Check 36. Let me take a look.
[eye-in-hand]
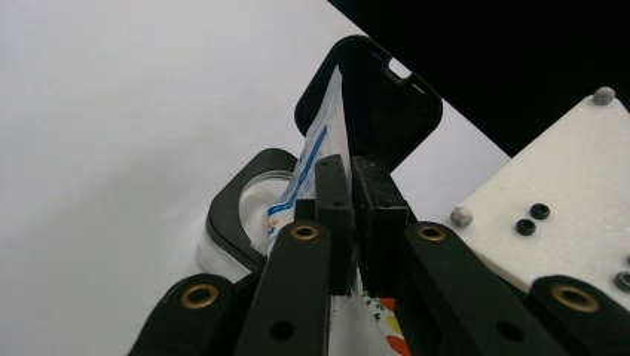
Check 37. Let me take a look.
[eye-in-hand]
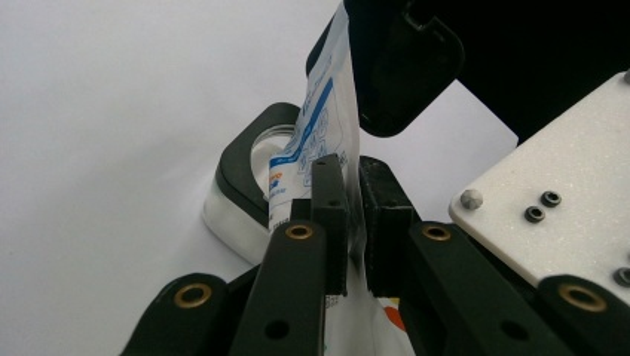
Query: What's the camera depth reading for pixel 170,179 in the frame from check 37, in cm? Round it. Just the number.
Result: 23
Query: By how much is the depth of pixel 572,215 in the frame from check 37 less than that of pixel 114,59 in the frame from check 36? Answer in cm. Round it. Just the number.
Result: 20
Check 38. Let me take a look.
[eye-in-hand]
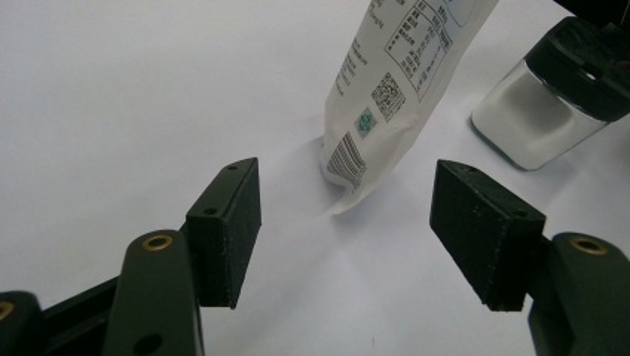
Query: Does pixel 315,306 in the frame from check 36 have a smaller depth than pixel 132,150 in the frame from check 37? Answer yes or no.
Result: yes
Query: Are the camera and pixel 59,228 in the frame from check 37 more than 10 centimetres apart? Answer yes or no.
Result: yes
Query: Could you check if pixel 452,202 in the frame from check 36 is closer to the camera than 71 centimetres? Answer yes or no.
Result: yes
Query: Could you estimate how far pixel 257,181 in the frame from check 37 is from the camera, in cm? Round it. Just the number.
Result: 17
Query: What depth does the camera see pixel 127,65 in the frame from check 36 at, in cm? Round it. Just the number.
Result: 29
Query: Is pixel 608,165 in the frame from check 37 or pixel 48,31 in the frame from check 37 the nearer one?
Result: pixel 608,165 in the frame from check 37
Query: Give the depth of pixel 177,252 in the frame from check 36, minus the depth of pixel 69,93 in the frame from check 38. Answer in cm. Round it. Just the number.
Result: 4
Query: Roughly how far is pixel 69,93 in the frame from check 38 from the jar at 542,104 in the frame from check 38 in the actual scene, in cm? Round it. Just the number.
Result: 31
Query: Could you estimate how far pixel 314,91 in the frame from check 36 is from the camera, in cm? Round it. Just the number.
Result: 19
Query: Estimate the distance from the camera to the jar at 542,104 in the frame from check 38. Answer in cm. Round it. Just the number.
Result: 23
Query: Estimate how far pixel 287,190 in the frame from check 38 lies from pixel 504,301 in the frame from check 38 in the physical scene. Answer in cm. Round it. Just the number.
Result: 14
